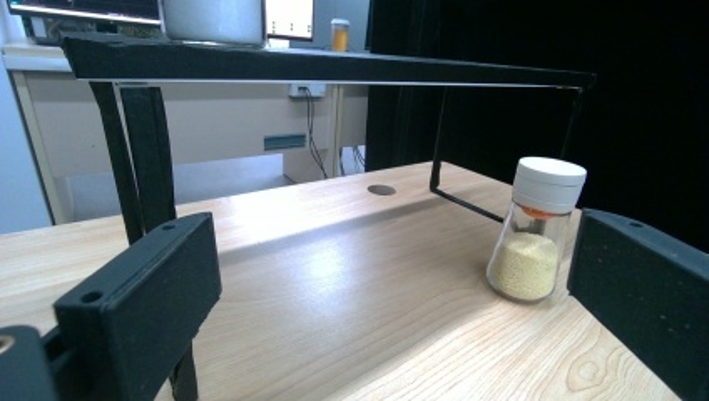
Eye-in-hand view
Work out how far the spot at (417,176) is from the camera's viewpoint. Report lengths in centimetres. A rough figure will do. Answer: Around 89 centimetres.
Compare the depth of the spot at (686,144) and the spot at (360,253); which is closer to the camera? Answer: The spot at (360,253).
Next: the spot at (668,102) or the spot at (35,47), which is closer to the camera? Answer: The spot at (668,102).
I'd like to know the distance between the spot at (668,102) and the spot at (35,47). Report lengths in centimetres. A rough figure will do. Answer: Around 203 centimetres.
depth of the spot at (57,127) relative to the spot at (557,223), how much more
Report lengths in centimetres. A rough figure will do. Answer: Around 93 centimetres.
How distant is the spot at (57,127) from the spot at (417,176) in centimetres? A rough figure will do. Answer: Around 136 centimetres.
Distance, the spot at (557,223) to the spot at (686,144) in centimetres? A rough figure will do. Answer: Around 93 centimetres.
